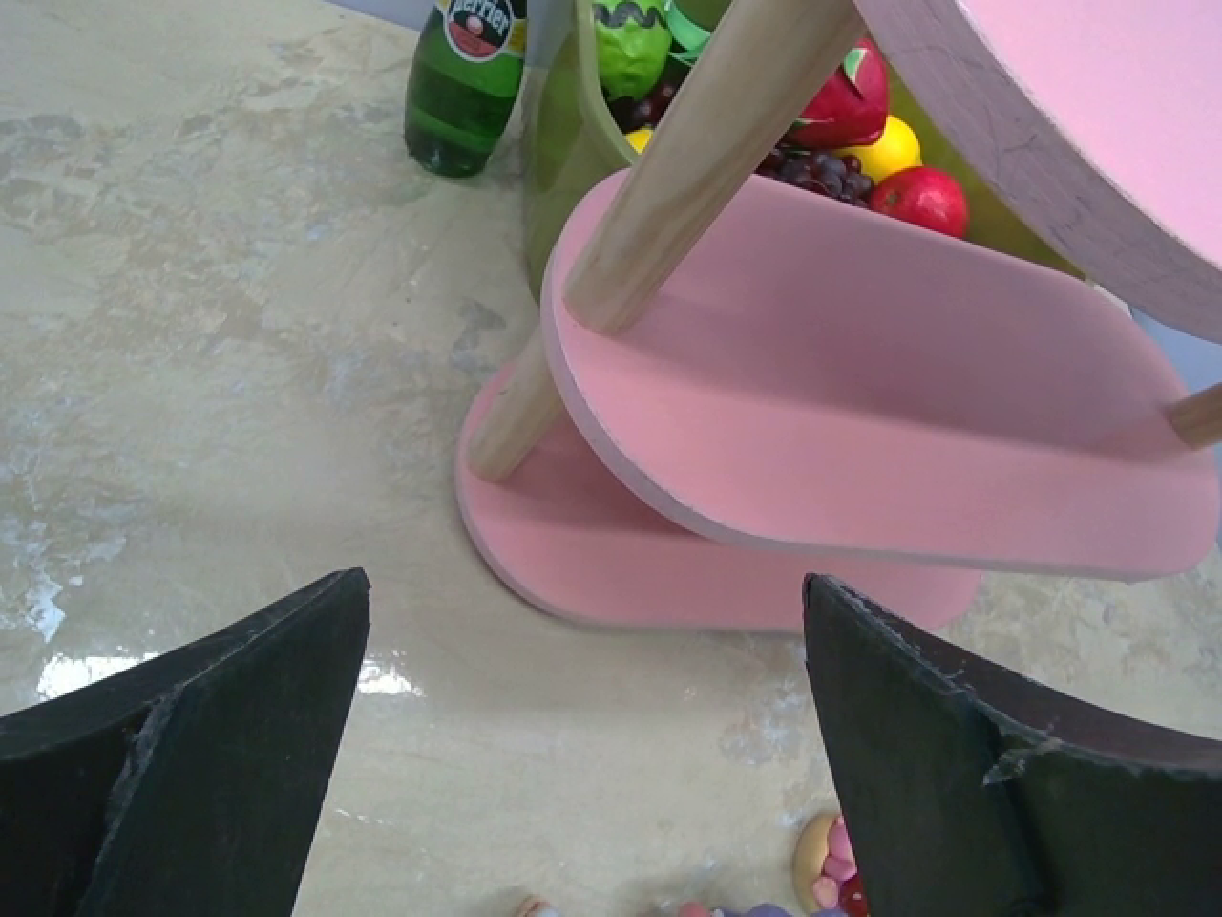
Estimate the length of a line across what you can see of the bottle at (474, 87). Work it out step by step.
Physical size ≈ 6.8 cm
Endpoints: (410, 80), (516, 92)
Apparent size = √((516 − 410)² + (92 − 80)²) = 107 px
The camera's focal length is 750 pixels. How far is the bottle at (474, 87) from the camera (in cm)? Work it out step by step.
Depth = focal length × physical size ÷ apparent size = 750 × 6.8 ÷ 107 = 47.7 cm
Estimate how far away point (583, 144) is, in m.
0.379
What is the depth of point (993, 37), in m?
0.124
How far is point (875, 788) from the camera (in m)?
0.107
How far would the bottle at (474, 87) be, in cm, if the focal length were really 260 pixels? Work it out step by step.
Depth = focal length × physical size ÷ apparent size = 260 × 6.8 ÷ 107 = 16.5 cm
